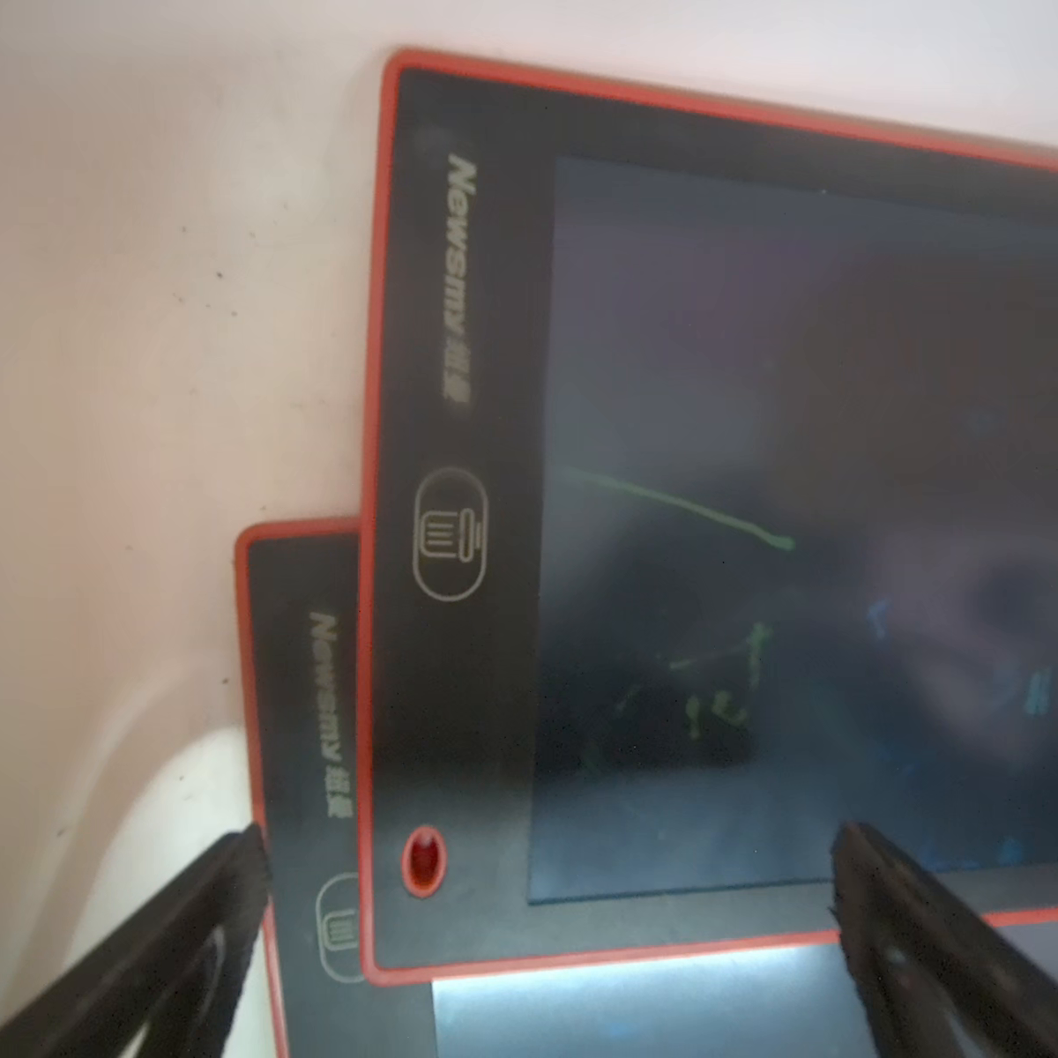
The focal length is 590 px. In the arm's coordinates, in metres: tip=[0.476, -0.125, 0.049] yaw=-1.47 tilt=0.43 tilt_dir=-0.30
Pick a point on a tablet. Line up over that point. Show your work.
Tablet: at (882, 453)
Where the gripper would land: (531, 792)
Gap right in the image ≈ 0.071 m
Gap up in the image ≈ 0.061 m
Image right, in the arm's axes = (cos(yaw), sin(yaw)) = (cos(-1.47), sin(-1.47)) = (0.101, -0.995)
Image up, in the arm's axes = (-sin(yaw), cos(yaw)) = (0.995, 0.101)
Move = gap right * image right + gap up * image up = 0.071 * (0.101, -0.995) + 0.061 * (0.995, 0.101) = (0.068, -0.064) m
Goal = tip + move = (0.476, -0.125) + (0.068, -0.064) = (0.544, -0.189) m
Distance to move = sqrt(0.068^2 + (-0.064)^2) = 0.093 m
Lined up already (within 0.02 m)? 0.093 >= 0.02, so no
